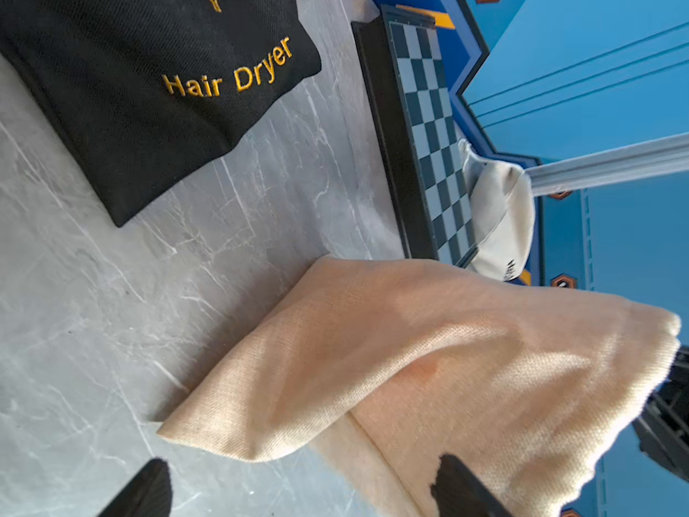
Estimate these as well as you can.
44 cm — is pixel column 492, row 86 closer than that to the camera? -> no
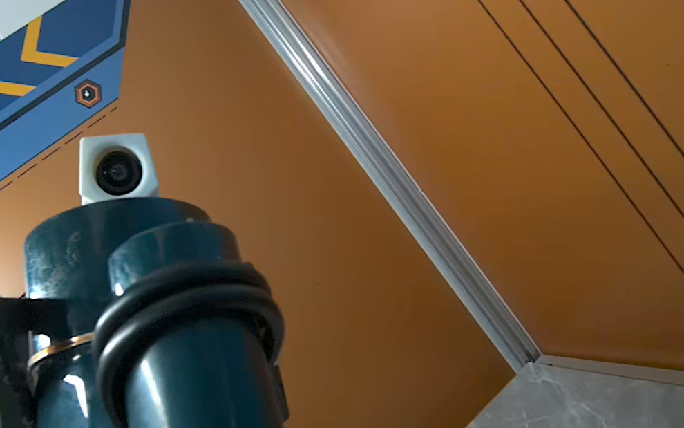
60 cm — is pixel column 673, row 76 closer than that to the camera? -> yes
